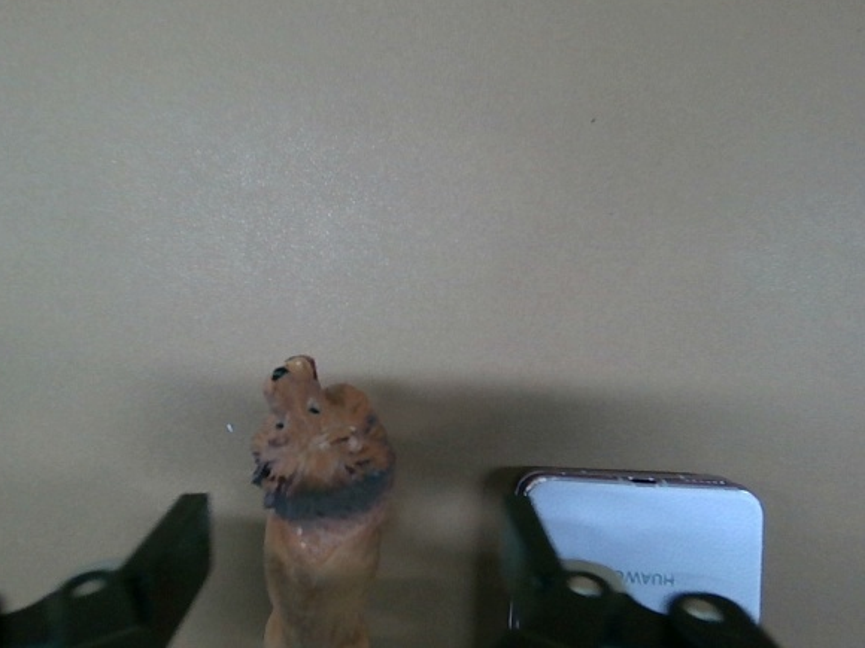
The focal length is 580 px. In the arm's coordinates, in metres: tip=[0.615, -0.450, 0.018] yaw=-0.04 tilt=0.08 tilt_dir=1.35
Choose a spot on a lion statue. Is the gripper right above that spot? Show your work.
Lion statue: pixel (316, 507)
Spot straight below the gripper: (356, 515)
Gap right in the picture ≈ -0.006 m
Gap up in the picture ≈ 0.017 m
Picture right, in the arm's axes = (cos(yaw), sin(yaw)) = (cos(-0.04), sin(-0.04)) = (0.999, -0.040)
Picture up, in the arm's axes = (-sin(yaw), cos(yaw)) = (0.040, 0.999)
Move = gap right × picture right + gap up × picture up = -0.006 × (0.999, -0.040) + 0.017 × (0.040, 0.999) = (-0.005, 0.017) m
New position = tip + move = (0.615, -0.450) + (-0.005, 0.017) = (0.610, -0.433) m
Distance to move = √((-0.005)² + 0.017²) = 0.018 m
Lined up (within 0.02 m)? 0.018 < 0.02, so yes
